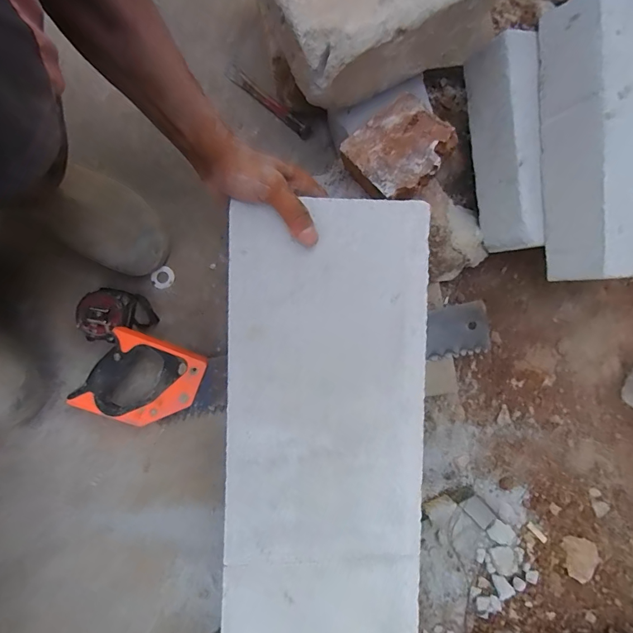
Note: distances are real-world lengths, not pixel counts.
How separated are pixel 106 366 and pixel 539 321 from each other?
23.58 inches

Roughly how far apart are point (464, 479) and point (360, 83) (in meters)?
0.529

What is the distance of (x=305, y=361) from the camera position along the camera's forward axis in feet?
1.272

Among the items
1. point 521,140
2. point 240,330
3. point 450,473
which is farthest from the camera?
point 450,473

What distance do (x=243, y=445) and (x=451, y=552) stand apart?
0.377 meters

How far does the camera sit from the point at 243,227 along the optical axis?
1.232ft

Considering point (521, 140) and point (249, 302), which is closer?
point (249, 302)

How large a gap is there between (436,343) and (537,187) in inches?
8.83

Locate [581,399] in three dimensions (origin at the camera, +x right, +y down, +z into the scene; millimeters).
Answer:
(384, 120, 582)

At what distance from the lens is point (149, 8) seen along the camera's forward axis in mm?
332

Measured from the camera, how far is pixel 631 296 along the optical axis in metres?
0.632

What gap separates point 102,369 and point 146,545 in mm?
235

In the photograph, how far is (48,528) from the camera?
0.521m

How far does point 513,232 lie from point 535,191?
0.052 meters

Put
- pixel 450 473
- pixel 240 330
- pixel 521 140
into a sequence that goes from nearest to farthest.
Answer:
pixel 240 330
pixel 521 140
pixel 450 473

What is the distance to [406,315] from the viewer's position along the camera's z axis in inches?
15.45

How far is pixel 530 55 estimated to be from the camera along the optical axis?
1.546 feet

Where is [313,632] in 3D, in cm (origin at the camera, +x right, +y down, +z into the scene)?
(-0.3, 31.2, 39.6)

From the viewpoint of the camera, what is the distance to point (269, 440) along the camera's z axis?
1.269 feet

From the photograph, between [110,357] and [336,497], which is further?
[110,357]

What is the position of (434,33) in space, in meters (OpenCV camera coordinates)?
(0.120, -0.288, 0.409)

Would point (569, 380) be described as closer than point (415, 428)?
No

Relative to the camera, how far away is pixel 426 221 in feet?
1.282
